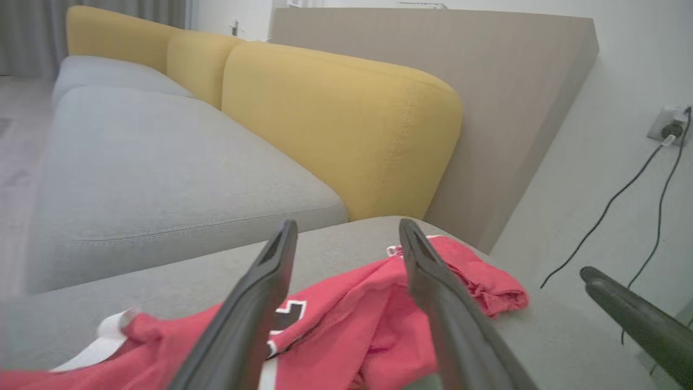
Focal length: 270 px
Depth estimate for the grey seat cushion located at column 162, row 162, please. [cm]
Approximately 52cm.
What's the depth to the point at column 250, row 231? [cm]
Approximately 48cm.
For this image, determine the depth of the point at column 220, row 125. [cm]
Approximately 88cm.
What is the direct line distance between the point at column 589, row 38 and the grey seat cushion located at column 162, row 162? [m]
Approximately 1.01m.
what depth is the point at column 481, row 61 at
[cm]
Approximately 73cm.
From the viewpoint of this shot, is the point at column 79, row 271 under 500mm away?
Yes.
